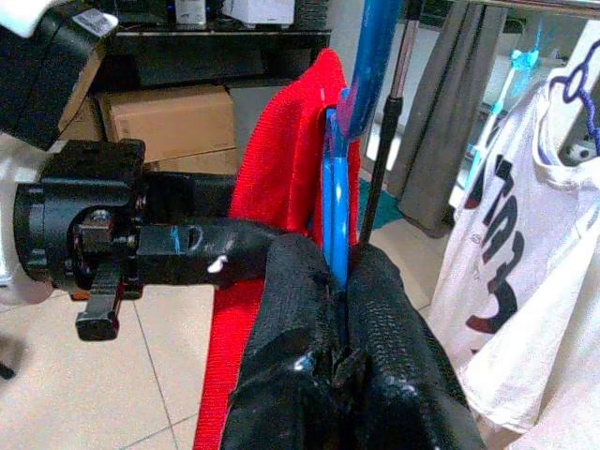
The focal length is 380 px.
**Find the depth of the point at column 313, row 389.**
Close to 5.5 cm.

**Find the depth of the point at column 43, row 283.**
Close to 14.5 cm.

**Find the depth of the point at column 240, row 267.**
Close to 13.8 cm.

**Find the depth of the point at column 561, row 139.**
Close to 46.0 cm.

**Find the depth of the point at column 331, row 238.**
Close to 8.8 cm.

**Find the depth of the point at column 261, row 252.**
Close to 13.6 cm.

